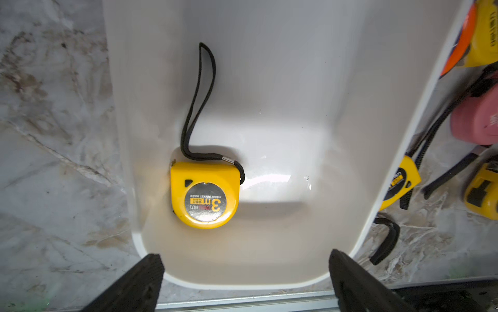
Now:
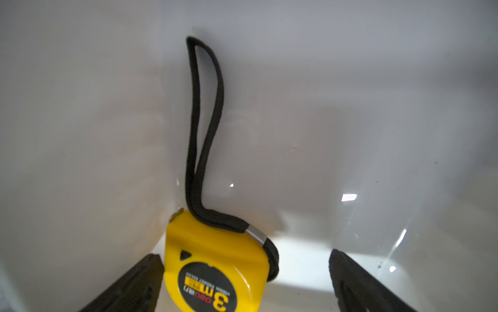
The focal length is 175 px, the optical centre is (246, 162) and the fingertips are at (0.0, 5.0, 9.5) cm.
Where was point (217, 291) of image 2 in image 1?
[213, 198]
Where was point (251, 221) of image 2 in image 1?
[224, 154]
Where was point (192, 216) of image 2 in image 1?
[186, 158]
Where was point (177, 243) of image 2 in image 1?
[180, 176]
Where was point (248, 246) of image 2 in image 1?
[225, 166]
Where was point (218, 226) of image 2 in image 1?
[204, 159]
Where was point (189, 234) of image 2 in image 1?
[188, 168]
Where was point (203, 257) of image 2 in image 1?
[200, 179]
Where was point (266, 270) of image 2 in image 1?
[238, 177]
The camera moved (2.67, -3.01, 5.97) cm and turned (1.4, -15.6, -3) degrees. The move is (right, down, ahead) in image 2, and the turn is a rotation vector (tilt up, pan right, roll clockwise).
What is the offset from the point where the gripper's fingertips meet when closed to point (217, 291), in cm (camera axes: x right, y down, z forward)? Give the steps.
In image 1: (213, 198)
Lens distortion: small
Without the rotation = (213, 198) rotated by (-1.4, 15.6, 3) degrees = (259, 201)
Shift in y = 201 - 291 = -90 px
Pixels from centre = 201 - 162 = 39 px
Depth = (focal length * move down - pixels from centre * move ahead) / shift = (175 * (-3.01) - 39 * 5.97) / (-90) = (-526.75 - 232.83) / (-90) = -759.58 / (-90) = 8.4 cm
Right of the camera: about -1.4 cm
Down from the camera: about 5.8 cm
Offset = (right, down, depth) - fingertips = (-1.4, 5.8, 8.4) - (0.0, 5.0, 9.5) = (-1.4, 0.8, -1.1) cm
Between the fingers? yes
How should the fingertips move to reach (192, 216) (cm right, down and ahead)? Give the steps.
In image 1: (186, 158)
Lens distortion: small
Without the rotation = (186, 158) rotated by (-1.4, 15.6, 3) degrees = (236, 161)
Shift in y = 161 - 216 = -55 px
Pixels from centre = 161 - 162 = -1 px
Depth = (focal length * move down - pixels from centre * move ahead) / shift = (175 * (-3.01) - (-1) * 5.97) / (-55) = (-526.75 - (-5.97)) / (-55) = -520.78 / (-55) = 9.5 cm
Right of the camera: about -2.9 cm
Down from the camera: about 2.7 cm
Offset = (right, down, depth) - fingertips = (-2.9, 2.7, 9.5) - (0.0, 5.0, 9.5) = (-2.9, -2.3, 0.0) cm
Between the fingers? no
